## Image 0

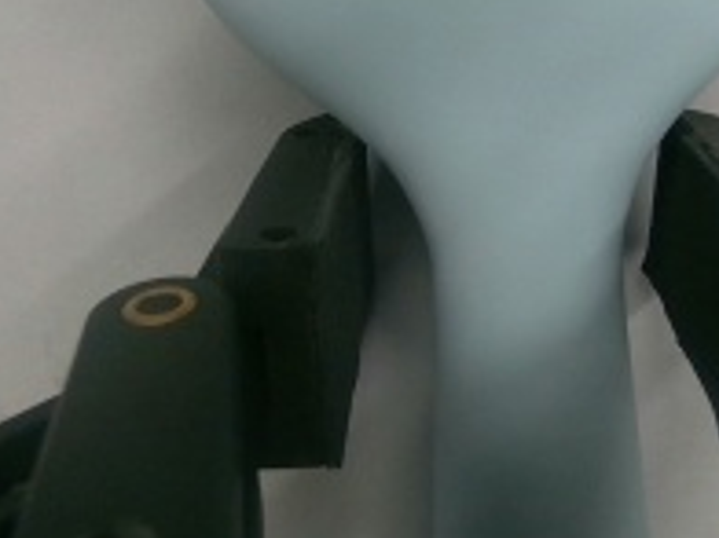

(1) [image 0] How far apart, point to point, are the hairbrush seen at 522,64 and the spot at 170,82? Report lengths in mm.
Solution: 54 mm.
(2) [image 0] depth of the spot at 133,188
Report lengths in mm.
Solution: 110 mm.
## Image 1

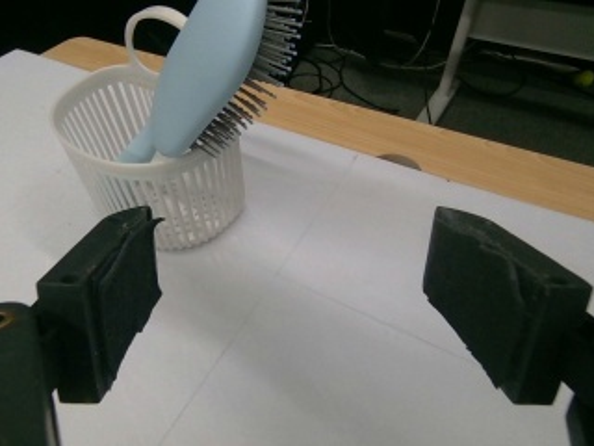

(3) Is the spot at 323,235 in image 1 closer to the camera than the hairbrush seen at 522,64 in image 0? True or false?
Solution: False.
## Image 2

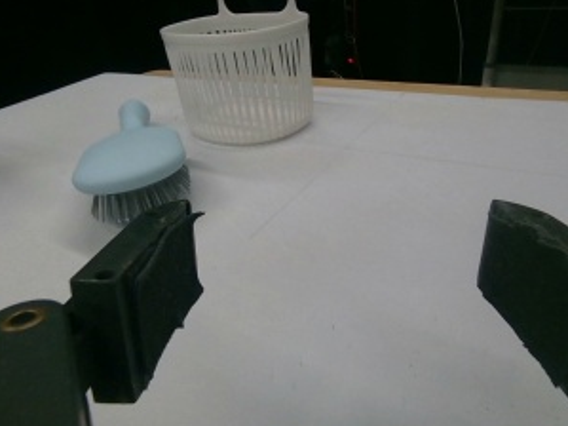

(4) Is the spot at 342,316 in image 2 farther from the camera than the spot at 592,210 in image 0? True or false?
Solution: True.
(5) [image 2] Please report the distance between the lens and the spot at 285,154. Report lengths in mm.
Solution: 342 mm.
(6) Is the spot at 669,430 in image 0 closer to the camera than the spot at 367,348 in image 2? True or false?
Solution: True.
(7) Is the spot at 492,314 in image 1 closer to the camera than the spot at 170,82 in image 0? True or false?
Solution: True.
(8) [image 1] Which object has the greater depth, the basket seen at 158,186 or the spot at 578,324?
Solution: The basket seen at 158,186.
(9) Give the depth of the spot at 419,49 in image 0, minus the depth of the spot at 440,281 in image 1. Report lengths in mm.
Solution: -24 mm.
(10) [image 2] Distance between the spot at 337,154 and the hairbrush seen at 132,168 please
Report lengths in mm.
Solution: 158 mm.
